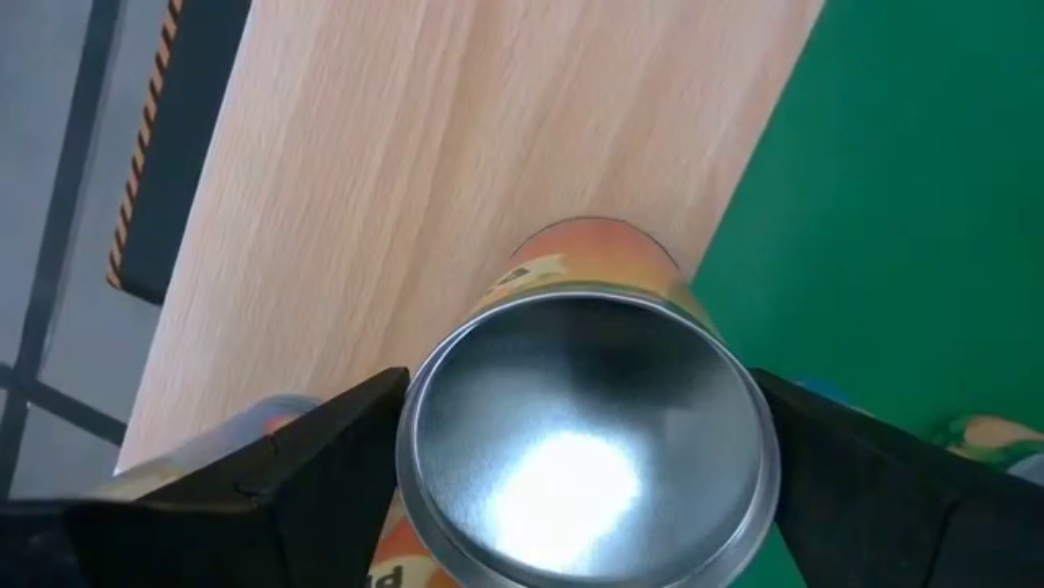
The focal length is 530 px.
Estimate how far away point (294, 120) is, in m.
0.200
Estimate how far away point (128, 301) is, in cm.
134.0
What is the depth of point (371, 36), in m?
0.191
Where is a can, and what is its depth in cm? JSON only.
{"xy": [589, 449], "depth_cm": 9.7}
